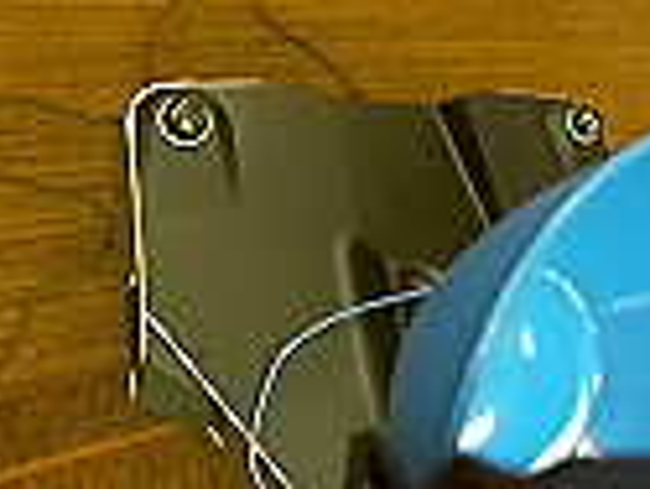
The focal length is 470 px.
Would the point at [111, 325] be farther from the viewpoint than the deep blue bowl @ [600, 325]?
yes
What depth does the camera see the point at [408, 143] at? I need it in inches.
Roughly 25 inches.
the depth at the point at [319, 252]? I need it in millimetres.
Somewhere near 464 millimetres.
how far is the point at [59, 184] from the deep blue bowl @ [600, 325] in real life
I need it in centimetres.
It comes to 76 centimetres.
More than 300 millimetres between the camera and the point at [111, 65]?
yes
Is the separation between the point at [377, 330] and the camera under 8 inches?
no
